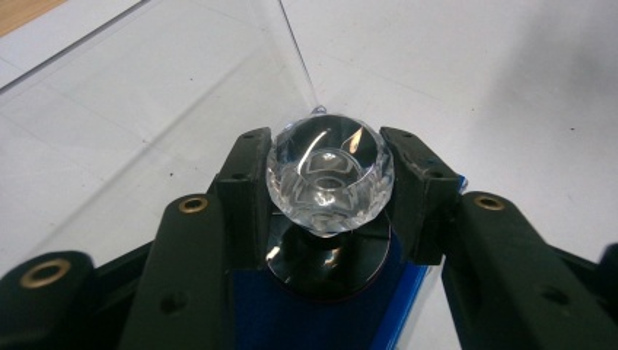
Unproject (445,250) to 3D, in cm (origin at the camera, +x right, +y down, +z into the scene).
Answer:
(3.5, 1.9, 8.1)

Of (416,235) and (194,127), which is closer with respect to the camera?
(416,235)

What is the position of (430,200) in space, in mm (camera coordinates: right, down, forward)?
(29, 6, 77)

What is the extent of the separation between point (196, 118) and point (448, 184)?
0.157 m

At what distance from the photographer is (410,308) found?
12.3 cm

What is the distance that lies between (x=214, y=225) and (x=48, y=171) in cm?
15.7

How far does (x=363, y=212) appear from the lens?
0.082 m

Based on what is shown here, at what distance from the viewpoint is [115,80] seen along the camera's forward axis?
205 mm

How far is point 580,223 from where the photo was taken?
15.8 cm

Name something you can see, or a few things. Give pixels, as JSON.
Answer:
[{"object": "clear faceted knob handle", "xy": [330, 174]}]

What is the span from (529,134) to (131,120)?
23.8 cm

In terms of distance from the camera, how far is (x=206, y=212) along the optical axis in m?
0.073

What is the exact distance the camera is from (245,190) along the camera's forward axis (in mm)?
77

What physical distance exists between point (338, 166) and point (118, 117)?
167mm

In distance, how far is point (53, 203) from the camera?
0.523 ft

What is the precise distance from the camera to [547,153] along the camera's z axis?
7.08 inches

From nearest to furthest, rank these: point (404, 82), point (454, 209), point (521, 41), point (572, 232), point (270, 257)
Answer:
1. point (454, 209)
2. point (270, 257)
3. point (572, 232)
4. point (404, 82)
5. point (521, 41)

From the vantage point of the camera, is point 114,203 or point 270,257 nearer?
point 270,257
